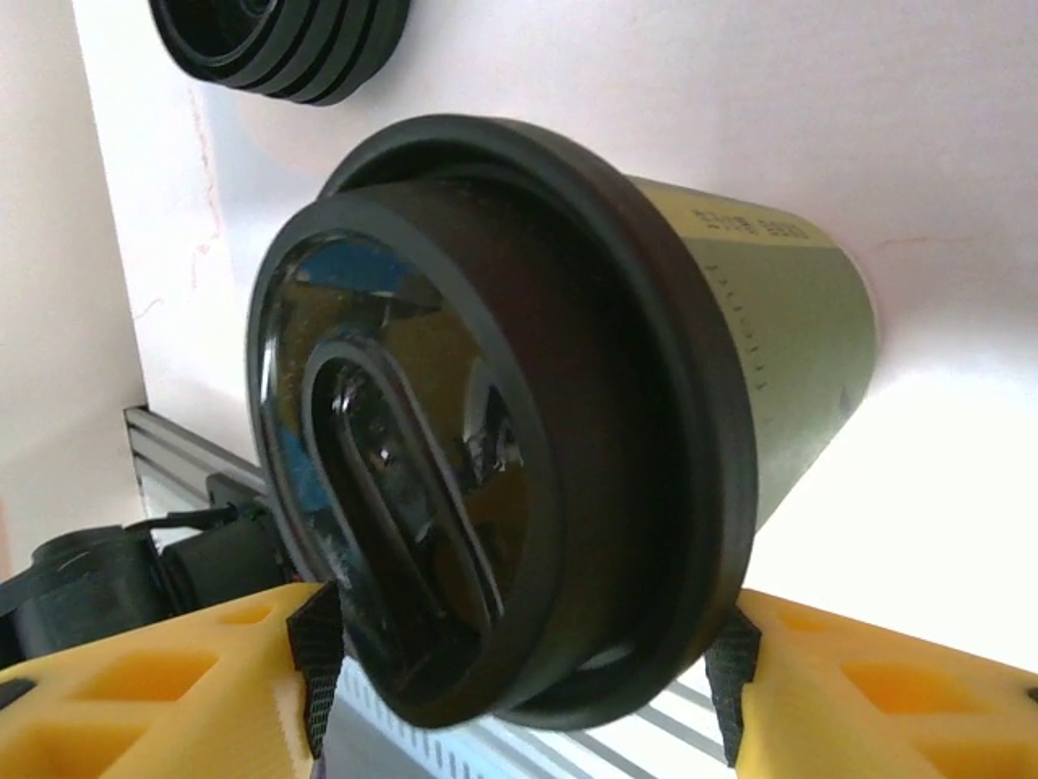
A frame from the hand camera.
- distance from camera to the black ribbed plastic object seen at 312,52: 8.4 inches.
